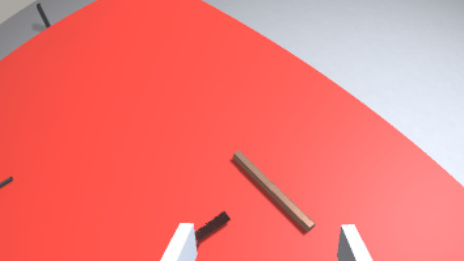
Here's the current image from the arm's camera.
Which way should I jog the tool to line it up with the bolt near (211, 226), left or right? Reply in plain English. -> Pretty sure it's left.
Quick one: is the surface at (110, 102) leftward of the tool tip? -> yes
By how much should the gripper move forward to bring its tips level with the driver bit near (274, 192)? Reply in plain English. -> It's 78 millimetres.
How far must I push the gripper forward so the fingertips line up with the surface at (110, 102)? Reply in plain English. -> 162 millimetres or so.
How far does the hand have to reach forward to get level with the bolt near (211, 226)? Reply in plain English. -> 58 millimetres along the approach axis.
